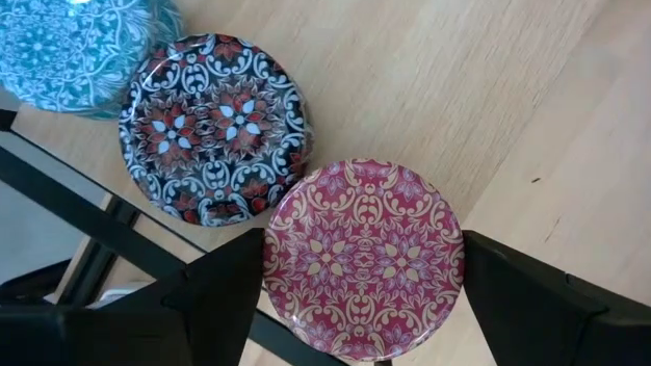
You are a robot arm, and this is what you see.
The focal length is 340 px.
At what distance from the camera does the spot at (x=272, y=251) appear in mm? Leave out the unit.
104
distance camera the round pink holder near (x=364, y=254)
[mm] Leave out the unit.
103
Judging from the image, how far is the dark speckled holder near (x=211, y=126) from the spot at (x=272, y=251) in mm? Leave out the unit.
44
